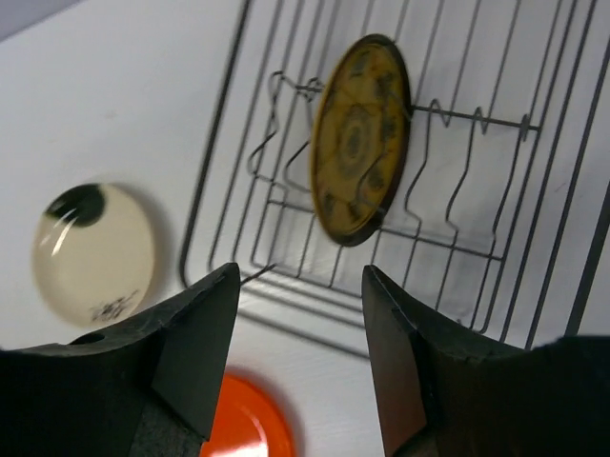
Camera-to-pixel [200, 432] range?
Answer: About 102 mm from the camera.
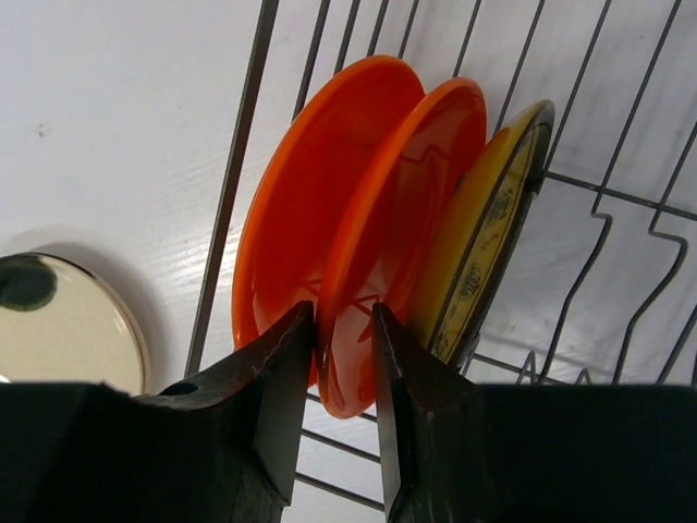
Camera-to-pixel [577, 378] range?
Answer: About 258 mm from the camera.
